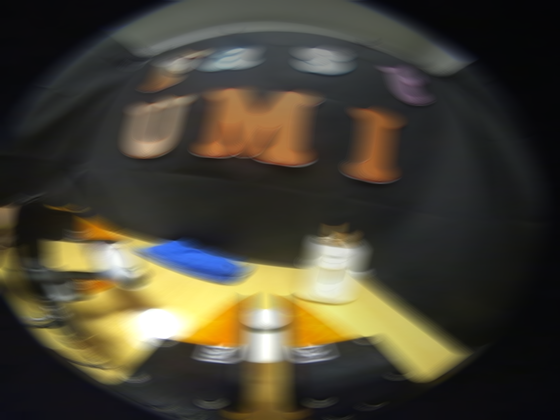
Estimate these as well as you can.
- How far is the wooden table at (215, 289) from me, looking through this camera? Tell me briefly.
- I'd say 43.1 cm.
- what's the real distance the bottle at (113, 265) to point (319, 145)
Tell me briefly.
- Close to 61.8 cm.
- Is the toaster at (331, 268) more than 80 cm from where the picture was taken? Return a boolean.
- false
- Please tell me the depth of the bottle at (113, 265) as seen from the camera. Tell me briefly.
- The bottle at (113, 265) sits about 16.2 cm away.
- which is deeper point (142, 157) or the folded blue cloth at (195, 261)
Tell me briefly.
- It's point (142, 157).
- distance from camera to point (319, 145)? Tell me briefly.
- Maybe 56.2 cm.
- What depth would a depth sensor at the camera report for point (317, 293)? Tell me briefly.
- Approximately 41.5 cm.
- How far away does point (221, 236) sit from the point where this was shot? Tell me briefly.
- Roughly 66.1 cm.
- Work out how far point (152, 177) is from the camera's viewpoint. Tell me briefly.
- Its depth is about 62.2 cm.
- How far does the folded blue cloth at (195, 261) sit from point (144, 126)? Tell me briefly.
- roughly 70.7 cm
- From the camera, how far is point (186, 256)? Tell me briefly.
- Around 54.3 cm.
